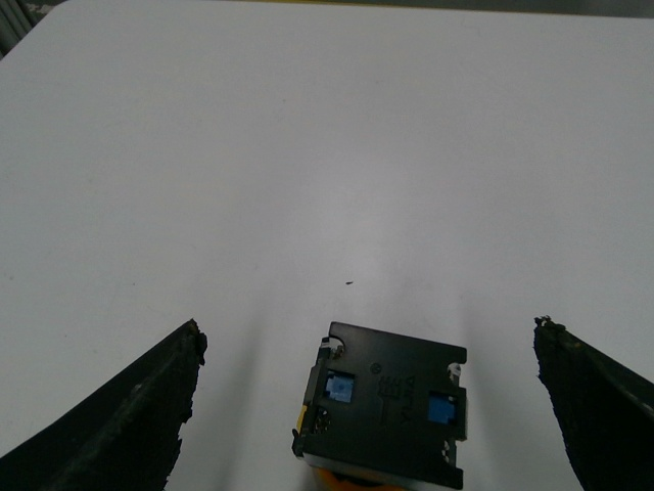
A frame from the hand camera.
tool tip to the yellow button at (383,404) (centimetres) = 1.9
